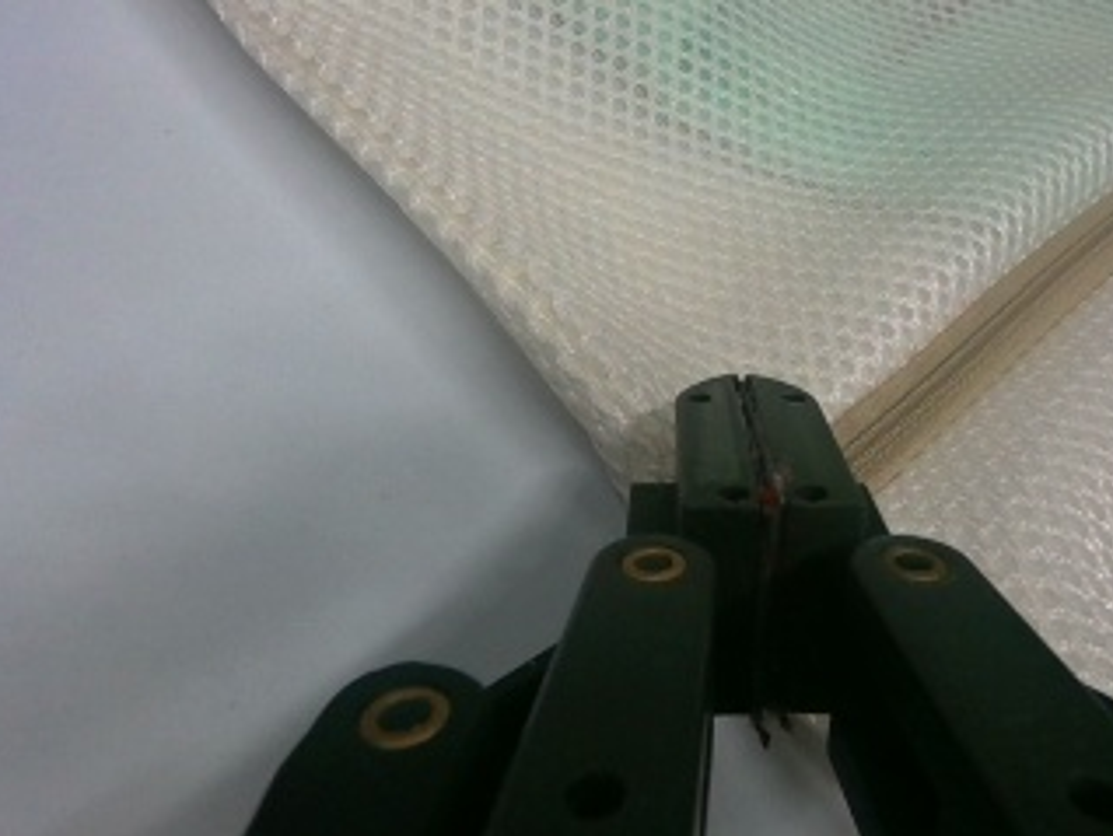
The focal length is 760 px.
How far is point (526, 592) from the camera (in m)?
0.094
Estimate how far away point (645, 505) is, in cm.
8.3
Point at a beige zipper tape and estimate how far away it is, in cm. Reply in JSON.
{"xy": [894, 424], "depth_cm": 11.0}
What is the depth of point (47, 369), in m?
0.099
